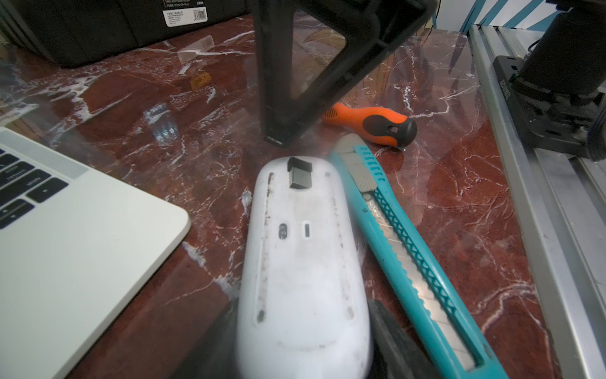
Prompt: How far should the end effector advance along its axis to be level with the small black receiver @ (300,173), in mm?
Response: 50 mm

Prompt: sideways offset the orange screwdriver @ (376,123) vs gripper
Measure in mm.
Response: 60 mm right

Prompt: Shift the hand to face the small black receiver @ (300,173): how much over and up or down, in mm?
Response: 1 mm left / 40 mm up

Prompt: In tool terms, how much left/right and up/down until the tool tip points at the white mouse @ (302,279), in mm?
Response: 0 mm left / 18 mm up

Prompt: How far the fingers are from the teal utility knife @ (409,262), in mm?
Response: 59 mm

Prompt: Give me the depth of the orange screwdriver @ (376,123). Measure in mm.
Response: 172 mm

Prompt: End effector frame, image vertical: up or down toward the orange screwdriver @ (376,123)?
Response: up

